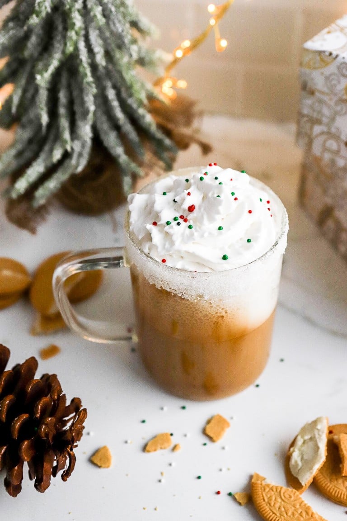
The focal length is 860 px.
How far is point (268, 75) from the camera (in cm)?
64.0
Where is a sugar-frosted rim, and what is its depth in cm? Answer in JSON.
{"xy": [221, 271], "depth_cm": 40.6}
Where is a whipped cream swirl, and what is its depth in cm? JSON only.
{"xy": [203, 220], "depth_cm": 41.4}
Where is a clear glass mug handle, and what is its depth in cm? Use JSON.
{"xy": [64, 304], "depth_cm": 47.4}
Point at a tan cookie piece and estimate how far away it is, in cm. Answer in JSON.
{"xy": [307, 453], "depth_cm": 43.9}
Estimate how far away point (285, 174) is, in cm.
61.4
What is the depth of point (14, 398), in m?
0.42
